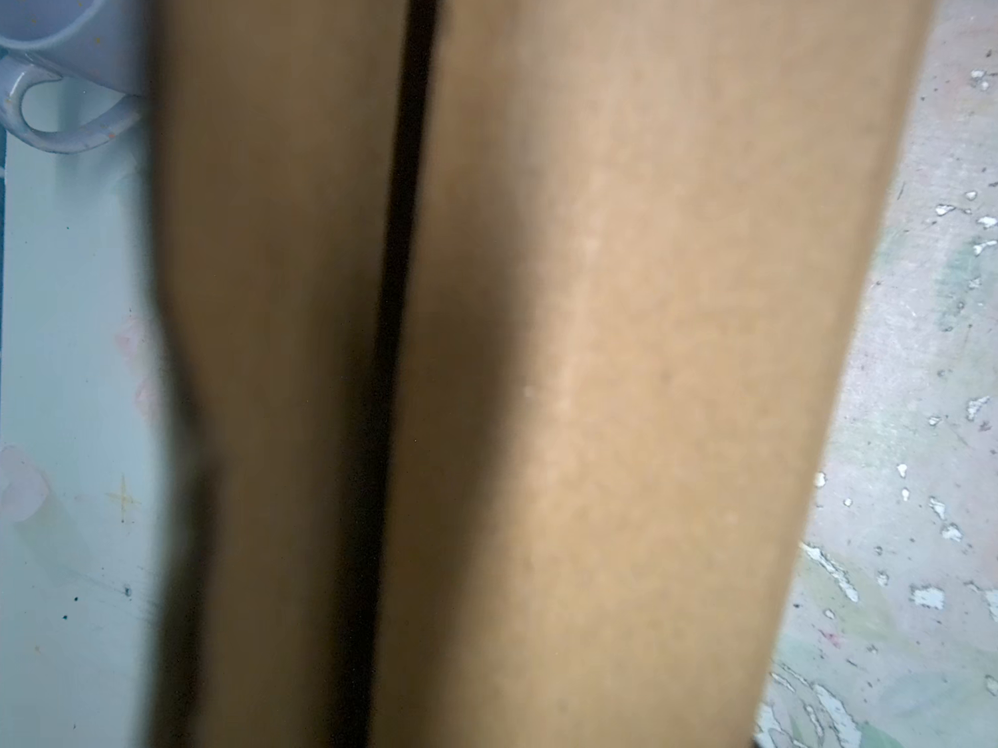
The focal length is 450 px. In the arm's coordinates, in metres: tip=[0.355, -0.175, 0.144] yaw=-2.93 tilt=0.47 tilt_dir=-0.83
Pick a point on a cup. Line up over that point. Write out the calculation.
Cup: at (80, 31)
Spot straight below the gripper: (578, 465)
Gap right in the image ≈ -0.191 m
Gap up in the image ≈ 0.176 m
Image right, in the arm's axes = (cos(yaw), sin(yaw)) = (cos(-2.93), sin(-2.93)) = (-0.978, -0.210)
Image up, in the arm's axes = (-sin(yaw), cos(yaw)) = (0.210, -0.978)
Move = gap right × image right + gap up × image up = -0.191 × (-0.978, -0.210) + 0.176 × (0.210, -0.978) = (0.224, -0.132) m
Target = tip + move = (0.355, -0.175) + (0.224, -0.132) = (0.579, -0.307) m
Length of the move = √(0.224² + (-0.132)²) = 0.260 m
Lined up before the move (within 0.02 m)? 0.260 ≥ 0.02, so no
